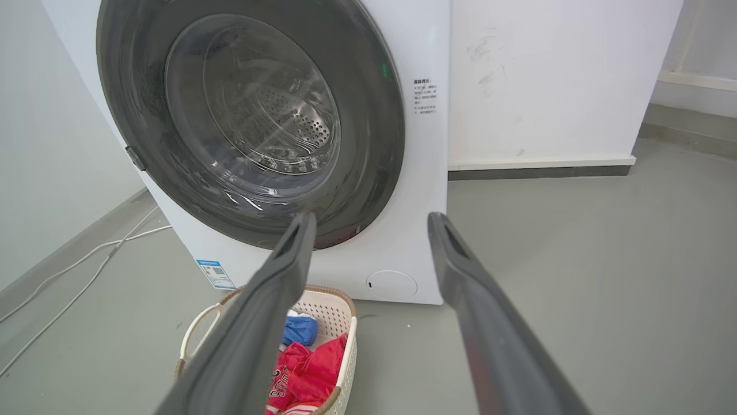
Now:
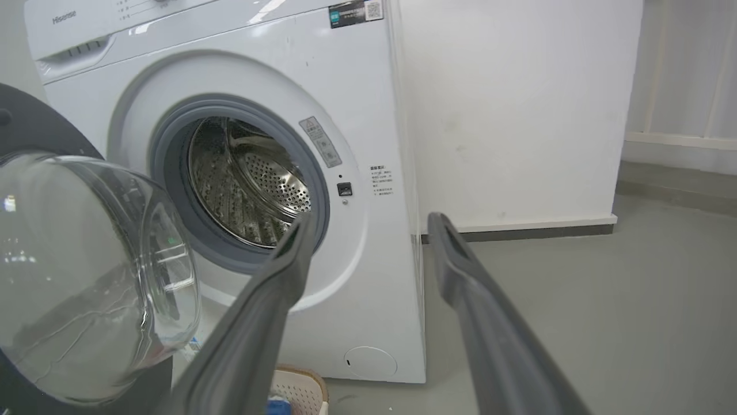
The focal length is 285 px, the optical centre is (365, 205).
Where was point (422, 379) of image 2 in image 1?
[440, 301]
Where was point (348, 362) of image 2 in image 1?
[369, 284]
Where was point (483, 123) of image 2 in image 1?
[514, 49]
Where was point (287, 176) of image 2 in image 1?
[299, 106]
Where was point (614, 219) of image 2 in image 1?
[632, 160]
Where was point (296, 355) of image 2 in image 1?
[321, 277]
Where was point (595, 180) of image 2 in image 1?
[622, 118]
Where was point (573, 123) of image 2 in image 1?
[609, 53]
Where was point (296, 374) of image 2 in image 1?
[322, 294]
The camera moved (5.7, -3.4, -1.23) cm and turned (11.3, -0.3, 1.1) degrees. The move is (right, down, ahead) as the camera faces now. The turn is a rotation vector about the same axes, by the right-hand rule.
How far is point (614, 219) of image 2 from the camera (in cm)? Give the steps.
Match in image 1: (632, 160)
Lens distortion: too large to triangulate
Depth ≈ 96.2 cm
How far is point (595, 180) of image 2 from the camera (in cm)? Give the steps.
Match in image 1: (622, 118)
Lens distortion: too large to triangulate
Depth ≈ 92.4 cm
